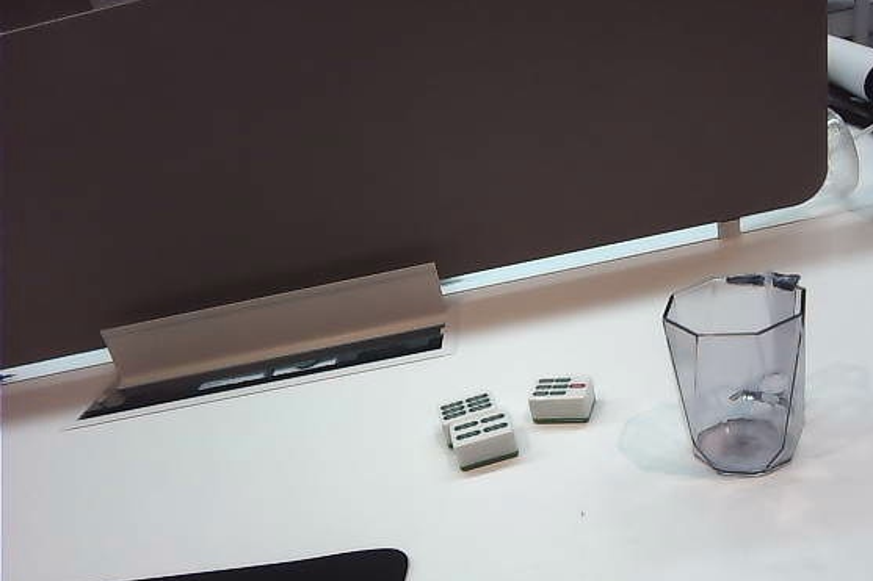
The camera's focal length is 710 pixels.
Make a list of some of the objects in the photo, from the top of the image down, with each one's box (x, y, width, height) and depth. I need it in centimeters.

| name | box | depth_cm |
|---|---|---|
| clear glass cup | [820, 110, 39, 87] | 77.4 |
| clear glass cup | [663, 272, 143, 203] | 38.6 |

